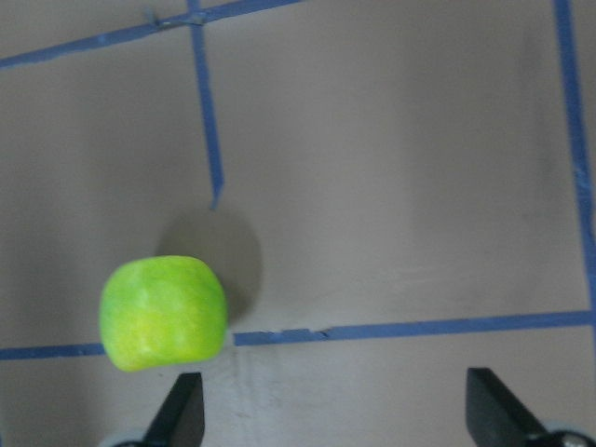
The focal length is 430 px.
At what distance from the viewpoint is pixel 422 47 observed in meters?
0.286

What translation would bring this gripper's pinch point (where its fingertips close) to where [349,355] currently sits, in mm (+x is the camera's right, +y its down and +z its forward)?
(24, 37, 151)

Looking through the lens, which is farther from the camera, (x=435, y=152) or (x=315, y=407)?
(x=315, y=407)

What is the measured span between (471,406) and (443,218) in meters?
0.169

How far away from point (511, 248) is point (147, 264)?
0.239 m

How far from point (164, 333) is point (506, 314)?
22.1 centimetres

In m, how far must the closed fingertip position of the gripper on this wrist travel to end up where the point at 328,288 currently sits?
0.151

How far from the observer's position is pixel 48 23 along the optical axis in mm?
338

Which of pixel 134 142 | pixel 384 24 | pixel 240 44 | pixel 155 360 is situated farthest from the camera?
pixel 134 142

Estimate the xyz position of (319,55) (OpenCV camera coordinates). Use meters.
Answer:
(0.014, -0.116, 0.300)

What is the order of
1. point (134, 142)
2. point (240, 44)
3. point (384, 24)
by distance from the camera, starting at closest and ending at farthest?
point (384, 24) < point (240, 44) < point (134, 142)

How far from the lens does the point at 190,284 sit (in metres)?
0.273

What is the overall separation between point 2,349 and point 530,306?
42.1 cm

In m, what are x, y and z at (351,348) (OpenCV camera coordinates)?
(0.037, 0.090, 0.310)

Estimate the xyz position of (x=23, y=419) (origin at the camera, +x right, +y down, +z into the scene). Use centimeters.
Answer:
(-23.9, 17.0, 37.2)

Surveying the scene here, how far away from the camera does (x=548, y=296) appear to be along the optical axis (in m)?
0.282

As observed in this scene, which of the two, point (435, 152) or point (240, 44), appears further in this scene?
point (240, 44)

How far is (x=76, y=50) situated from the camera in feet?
1.100

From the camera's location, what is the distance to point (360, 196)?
0.301 m

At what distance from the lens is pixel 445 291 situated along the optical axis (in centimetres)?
29.4

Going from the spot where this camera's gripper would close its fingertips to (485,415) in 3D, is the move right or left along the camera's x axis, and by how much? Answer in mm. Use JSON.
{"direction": "right", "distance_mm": 44}

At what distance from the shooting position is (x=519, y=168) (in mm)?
280

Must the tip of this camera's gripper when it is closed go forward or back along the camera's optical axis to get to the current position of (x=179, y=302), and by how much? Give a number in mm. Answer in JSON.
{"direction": "forward", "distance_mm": 105}

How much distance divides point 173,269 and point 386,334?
0.152 meters

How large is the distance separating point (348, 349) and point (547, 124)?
7.86 inches

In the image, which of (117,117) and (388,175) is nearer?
(388,175)

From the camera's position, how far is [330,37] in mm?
297
